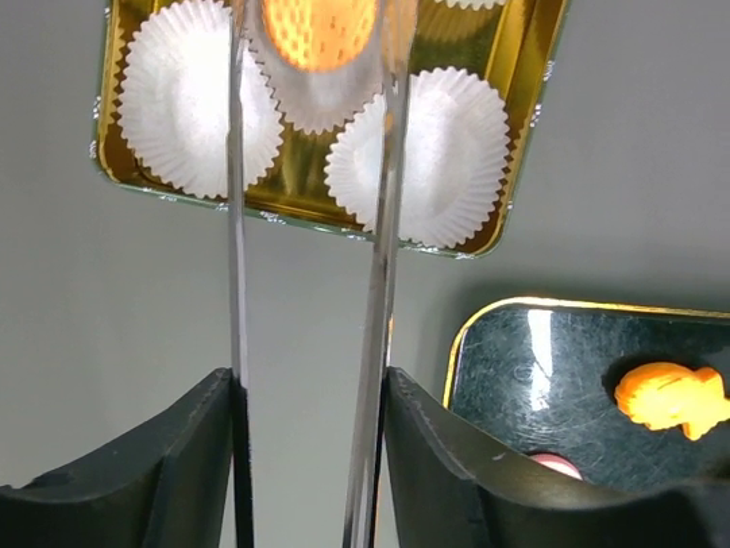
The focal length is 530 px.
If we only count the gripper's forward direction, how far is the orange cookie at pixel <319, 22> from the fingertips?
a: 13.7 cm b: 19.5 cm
a: 13.7 cm
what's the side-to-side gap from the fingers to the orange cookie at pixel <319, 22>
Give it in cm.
0.3 cm to the right
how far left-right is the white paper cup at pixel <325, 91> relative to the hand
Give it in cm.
0.6 cm to the right
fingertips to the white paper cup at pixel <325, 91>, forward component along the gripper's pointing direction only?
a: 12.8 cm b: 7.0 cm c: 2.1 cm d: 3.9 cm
a: 12.8 cm
